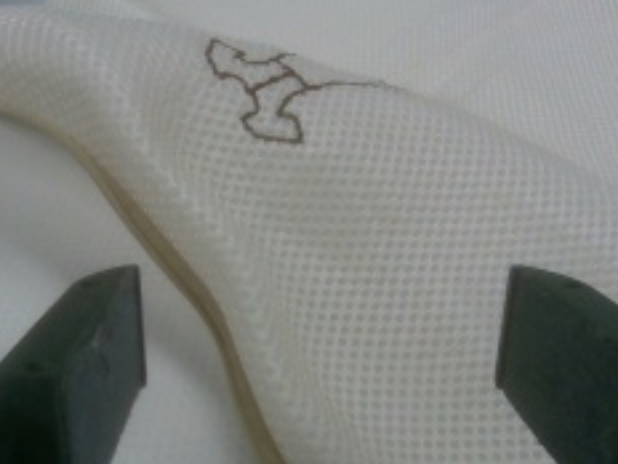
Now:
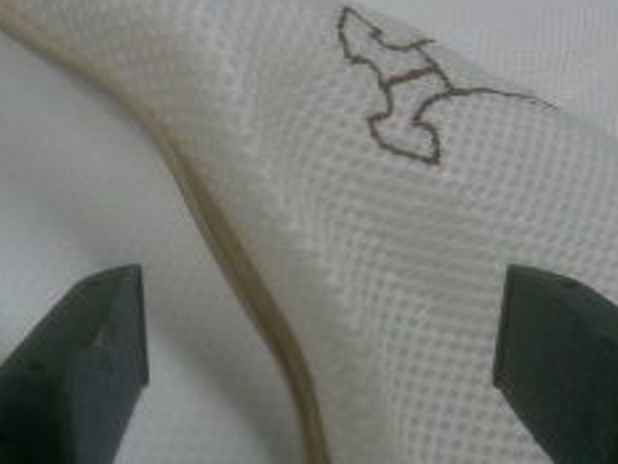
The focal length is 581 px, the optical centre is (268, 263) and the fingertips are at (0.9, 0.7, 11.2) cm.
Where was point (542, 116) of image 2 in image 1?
[383, 95]
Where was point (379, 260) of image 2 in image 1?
[270, 223]
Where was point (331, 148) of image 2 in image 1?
[216, 143]
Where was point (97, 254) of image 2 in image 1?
[58, 268]
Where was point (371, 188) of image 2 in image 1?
[253, 168]
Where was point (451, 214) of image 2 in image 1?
[320, 178]
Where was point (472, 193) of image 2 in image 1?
[333, 159]
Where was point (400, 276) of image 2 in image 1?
[290, 233]
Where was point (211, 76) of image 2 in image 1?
[106, 99]
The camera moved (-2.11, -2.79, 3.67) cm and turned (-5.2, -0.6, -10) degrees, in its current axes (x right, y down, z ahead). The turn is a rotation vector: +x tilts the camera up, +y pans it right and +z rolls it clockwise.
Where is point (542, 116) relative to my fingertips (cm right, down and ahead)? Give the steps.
Match in image 1: (383, 95)
Lens distortion: small
Without the rotation = (383, 95) rotated by (5.2, 0.6, 10) degrees = (426, 60)
Disparity in x = 426 - 542 = -116 px
Pixels from centre = 426 - 268 = 158 px
Depth = (focal length * move right - pixels from centre * move ahead) / disparity = (581 * (-2.11) - 158 * 3.67) / (-116) = (-1225.91 - 579.86) / (-116) = -1805.77 / (-116) = 15.6 cm
Right of the camera = (x - centre x) * depth / focal length = (542 - 268) * 15.6 / 581 = 7.4 cm
Down from the camera = (y - centre y) * depth / focal length = (116 - 263) * 15.6 / 581 = -3.9 cm
From the fingertips = (right, down, depth) - fingertips = (7.4, -3.9, 15.6) - (0.9, 0.7, 11.2) = (6.5, -4.6, 4.4) cm
If I closed now, would that point be between the fingertips? no
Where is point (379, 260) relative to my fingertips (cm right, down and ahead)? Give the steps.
Match in image 1: (270, 223)
Lens distortion: small
Without the rotation = (270, 223) rotated by (5.2, 0.6, 10) degrees = (288, 171)
Disparity in x = 288 - 379 = -91 px
Pixels from centre = 288 - 268 = 20 px
Depth = (focal length * move right - pixels from centre * move ahead) / disparity = (581 * (-2.11) - 20 * 3.67) / (-91) = (-1225.91 - 73.4) / (-91) = -1299.31 / (-91) = 14.3 cm
Right of the camera = (x - centre x) * depth / focal length = (379 - 268) * 14.3 / 581 = 2.7 cm
Down from the camera = (y - centre y) * depth / focal length = (260 - 263) * 14.3 / 581 = -0.1 cm
From the fingertips = (right, down, depth) - fingertips = (2.7, -0.1, 14.3) - (0.9, 0.7, 11.2) = (1.8, -0.8, 3.1) cm
If I closed now, would that point be between the fingertips? no
